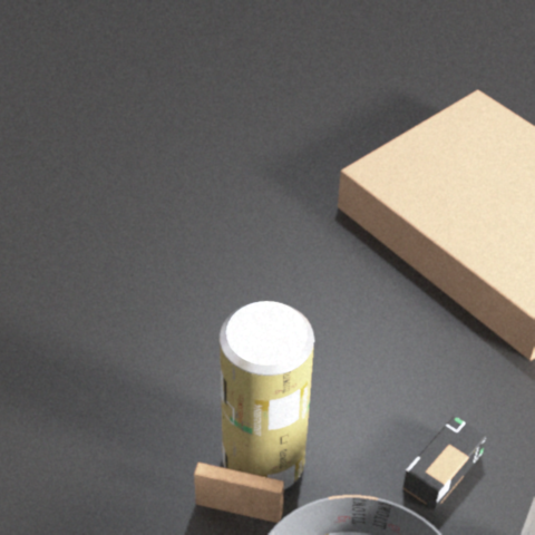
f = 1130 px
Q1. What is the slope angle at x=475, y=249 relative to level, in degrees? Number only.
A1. 0

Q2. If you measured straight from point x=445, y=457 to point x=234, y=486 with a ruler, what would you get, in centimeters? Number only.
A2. 13

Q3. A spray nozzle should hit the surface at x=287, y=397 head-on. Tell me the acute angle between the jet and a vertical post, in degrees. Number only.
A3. 90

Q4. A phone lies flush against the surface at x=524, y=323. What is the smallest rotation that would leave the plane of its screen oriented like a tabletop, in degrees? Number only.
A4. 90

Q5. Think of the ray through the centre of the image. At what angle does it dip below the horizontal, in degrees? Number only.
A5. 48

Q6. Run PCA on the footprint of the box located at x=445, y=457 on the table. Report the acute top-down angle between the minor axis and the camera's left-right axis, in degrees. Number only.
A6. 38

